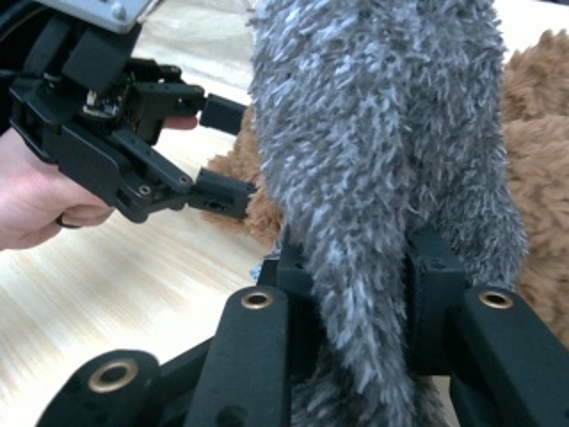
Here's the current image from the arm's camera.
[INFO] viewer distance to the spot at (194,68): 43.3 centimeters
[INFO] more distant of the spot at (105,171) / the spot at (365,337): the spot at (105,171)
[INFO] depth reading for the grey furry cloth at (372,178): 7.5 centimeters
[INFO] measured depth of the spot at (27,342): 31.5 centimeters
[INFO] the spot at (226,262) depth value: 30.1 centimeters
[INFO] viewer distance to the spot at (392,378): 7.1 centimeters
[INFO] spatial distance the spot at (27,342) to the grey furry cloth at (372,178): 33.9 centimeters
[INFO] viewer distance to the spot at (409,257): 7.9 centimeters
